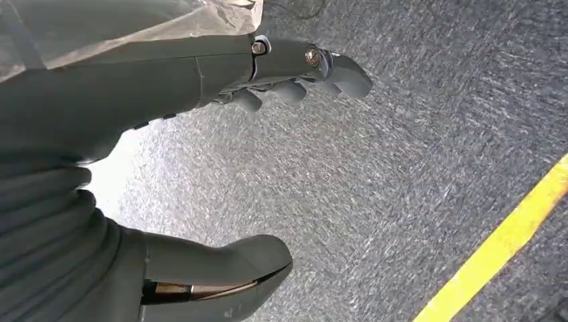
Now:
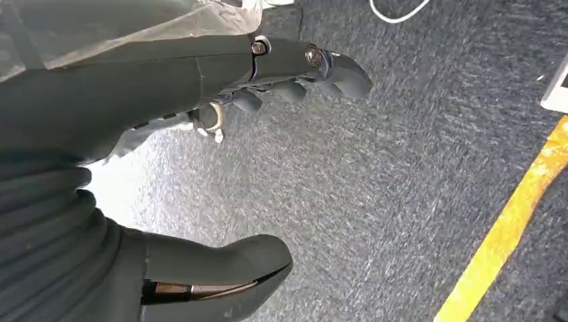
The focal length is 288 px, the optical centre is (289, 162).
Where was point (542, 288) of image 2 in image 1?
[547, 285]
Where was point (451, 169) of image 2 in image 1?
[471, 155]
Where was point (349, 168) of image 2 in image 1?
[361, 142]
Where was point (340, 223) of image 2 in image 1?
[344, 198]
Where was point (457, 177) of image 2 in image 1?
[476, 164]
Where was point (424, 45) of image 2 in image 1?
[464, 18]
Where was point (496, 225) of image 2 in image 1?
[510, 217]
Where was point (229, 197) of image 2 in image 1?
[231, 160]
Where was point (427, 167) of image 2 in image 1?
[445, 150]
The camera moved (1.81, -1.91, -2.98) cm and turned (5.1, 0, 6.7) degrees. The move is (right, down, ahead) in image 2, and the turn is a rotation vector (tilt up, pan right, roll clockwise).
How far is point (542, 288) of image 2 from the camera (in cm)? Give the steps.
Same point in image 1: (547, 285)
Lens distortion: small
With the camera's turn undone = (547, 285) rotated by (-5.1, 0, -6.7) degrees = (572, 284)
Disparity in x = 572 − 542 = 30 px
Pixels from centre = 572 − 289 = 283 px
Depth = (focal length × move right − pixels from centre × move ahead) / disparity = (288 × 1.81 − 283 × (-2.98)) / 30 = (521.28 − (-843.34)) / 30 = 1364.62 / 30 = 45.5 cm
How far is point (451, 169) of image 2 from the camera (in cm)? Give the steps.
Same point in image 1: (471, 155)
Lens distortion: small
With the camera's turn undone = (471, 155) rotated by (-5.1, 0, -6.7) degrees = (470, 159)
Disparity in x = 470 − 451 = 19 px
Pixels from centre = 470 − 289 = 181 px
Depth = (focal length × move right − pixels from centre × move ahead) / disparity = (288 × 1.81 − 181 × (-2.98)) / 19 = (521.28 − (-539.38)) / 19 = 1060.66 / 19 = 55.8 cm
